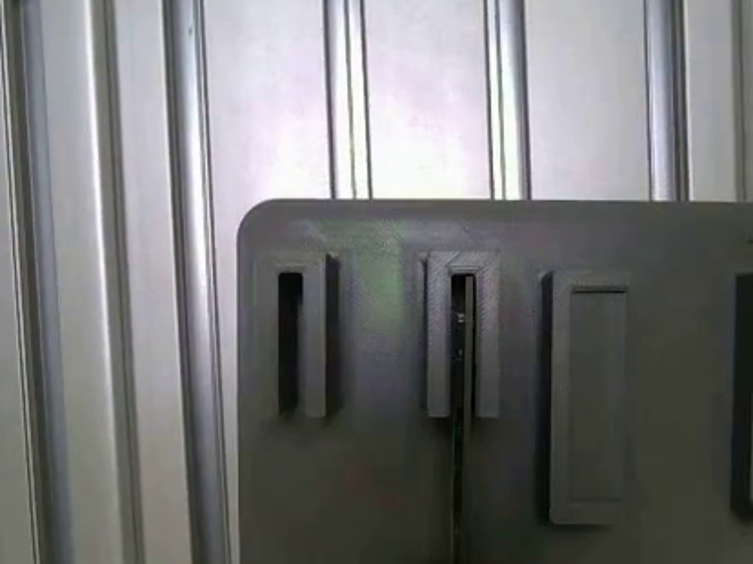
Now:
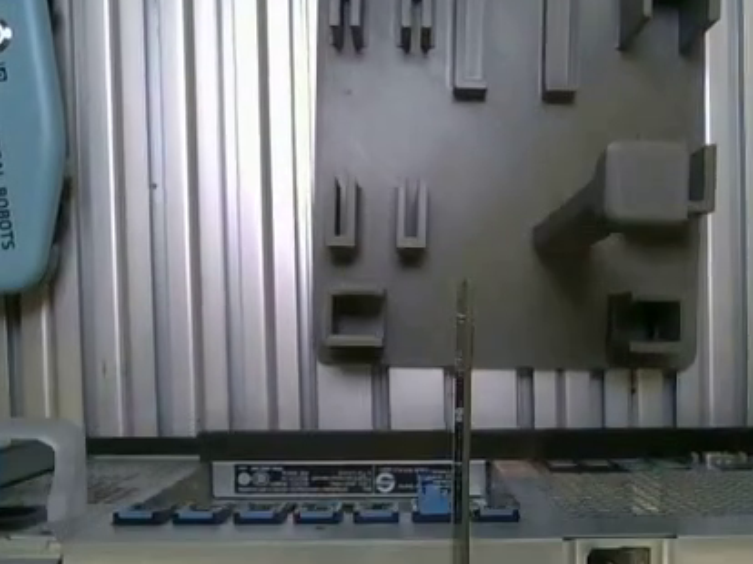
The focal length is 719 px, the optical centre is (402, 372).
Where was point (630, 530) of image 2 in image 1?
out of view
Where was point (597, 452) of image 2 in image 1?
out of view
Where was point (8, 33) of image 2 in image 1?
out of view
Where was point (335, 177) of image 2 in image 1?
out of view
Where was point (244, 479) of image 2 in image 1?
out of view
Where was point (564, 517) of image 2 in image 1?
out of view
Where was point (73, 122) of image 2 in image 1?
out of view
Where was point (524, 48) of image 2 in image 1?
[699, 412]
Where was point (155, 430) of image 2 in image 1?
out of view
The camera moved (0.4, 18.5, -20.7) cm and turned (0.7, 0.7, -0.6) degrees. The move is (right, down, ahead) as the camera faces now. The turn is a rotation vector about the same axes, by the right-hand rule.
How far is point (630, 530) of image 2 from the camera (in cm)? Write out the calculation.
Same point in image 1: out of view, so can't triangulate
Depth ≈ 22.9 cm
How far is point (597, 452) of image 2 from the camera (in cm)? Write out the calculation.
Same point in image 1: out of view, so can't triangulate
Depth ≈ 37.5 cm
